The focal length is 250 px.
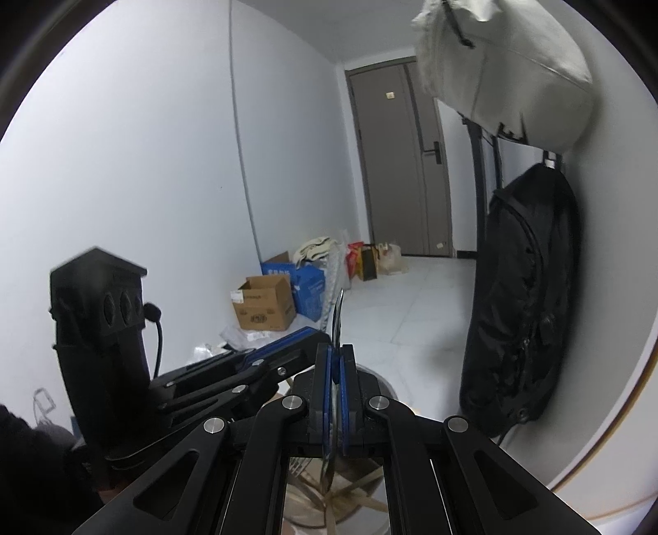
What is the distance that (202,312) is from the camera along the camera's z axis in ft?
3.565

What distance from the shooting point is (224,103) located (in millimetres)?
1020

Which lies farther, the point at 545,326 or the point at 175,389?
the point at 545,326

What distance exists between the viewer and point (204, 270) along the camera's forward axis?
1.094 meters

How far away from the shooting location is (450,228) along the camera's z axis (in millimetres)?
2155

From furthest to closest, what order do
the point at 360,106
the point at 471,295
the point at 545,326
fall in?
1. the point at 360,106
2. the point at 471,295
3. the point at 545,326

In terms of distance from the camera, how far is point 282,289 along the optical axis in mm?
1180

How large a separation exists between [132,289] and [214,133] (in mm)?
1283

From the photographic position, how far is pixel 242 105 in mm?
1128

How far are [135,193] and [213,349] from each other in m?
0.801

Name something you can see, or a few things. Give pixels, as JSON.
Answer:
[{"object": "round holder", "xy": [383, 385]}, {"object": "thin metal utensil", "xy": [338, 313]}]

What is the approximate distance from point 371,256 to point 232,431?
190.9cm

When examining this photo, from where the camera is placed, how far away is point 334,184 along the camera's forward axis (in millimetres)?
2099

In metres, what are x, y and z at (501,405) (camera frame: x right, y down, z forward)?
(0.256, 0.186, 0.300)

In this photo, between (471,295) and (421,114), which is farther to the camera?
(421,114)

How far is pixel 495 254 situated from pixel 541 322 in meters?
0.118

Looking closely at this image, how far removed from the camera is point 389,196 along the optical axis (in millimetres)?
2343

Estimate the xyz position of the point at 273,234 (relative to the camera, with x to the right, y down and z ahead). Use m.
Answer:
(-0.382, -0.310, 1.504)
